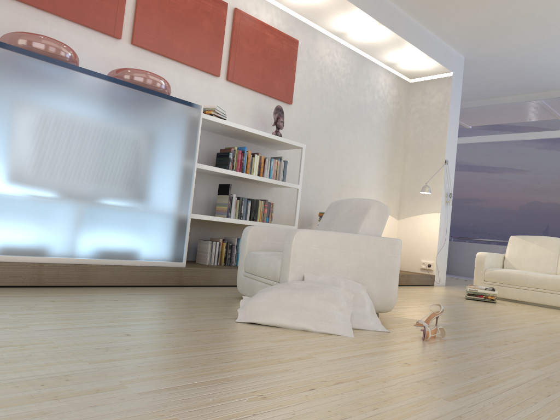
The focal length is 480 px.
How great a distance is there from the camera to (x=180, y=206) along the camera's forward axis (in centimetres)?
407

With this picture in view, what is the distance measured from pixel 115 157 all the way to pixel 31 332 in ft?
6.02

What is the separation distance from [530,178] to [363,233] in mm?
11766

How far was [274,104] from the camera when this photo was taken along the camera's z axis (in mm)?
5728

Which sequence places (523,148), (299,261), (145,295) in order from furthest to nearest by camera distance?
(523,148), (145,295), (299,261)

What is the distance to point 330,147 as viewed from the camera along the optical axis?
648 cm

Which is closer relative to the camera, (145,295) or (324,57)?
(145,295)

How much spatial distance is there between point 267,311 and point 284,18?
164 inches

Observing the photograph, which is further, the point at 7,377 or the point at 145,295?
the point at 145,295

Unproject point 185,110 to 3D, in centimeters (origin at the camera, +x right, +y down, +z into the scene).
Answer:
(-79, -84, 406)

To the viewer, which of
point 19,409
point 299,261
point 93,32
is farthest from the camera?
point 93,32

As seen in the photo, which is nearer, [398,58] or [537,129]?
[398,58]

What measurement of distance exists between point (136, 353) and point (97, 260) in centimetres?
185

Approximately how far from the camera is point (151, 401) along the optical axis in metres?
1.41

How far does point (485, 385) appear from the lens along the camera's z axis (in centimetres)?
196

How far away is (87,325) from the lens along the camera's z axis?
2306 millimetres

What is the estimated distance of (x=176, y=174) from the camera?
158 inches

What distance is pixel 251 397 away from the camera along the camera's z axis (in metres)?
1.53

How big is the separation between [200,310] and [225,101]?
281 centimetres

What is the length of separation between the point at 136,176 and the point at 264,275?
131 cm

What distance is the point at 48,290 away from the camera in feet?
10.5

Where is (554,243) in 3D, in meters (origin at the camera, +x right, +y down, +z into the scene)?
(3.51, 0.42, 6.20)

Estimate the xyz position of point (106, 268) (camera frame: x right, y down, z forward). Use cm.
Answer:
(-129, 43, 359)
